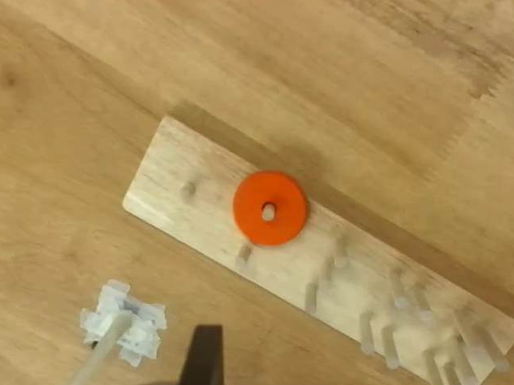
In the wrist camera's frame, what's the left/right, up/down and forward/back translation from the peg near <269, 212> to the wooden board near <277, 270>?
Answer: right: 0.2 inches, then down: 1.1 inches, then forward: 1.0 inches
Is the wooden board near <277, 270> less broad than 3.8 inches?
Answer: yes
